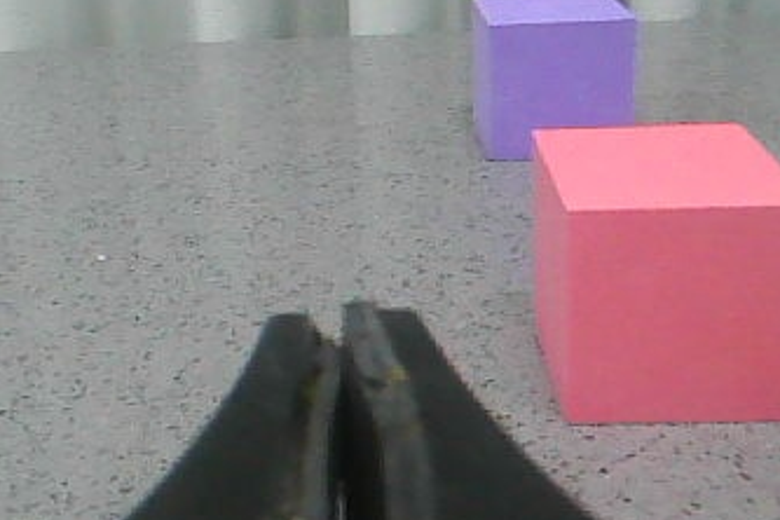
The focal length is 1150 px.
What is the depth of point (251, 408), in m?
0.10
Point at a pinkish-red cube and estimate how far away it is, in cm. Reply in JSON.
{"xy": [671, 226], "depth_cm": 28.0}
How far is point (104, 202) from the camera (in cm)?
46.4
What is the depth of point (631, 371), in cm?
29.4
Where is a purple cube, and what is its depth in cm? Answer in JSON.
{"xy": [556, 50], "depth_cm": 47.1}
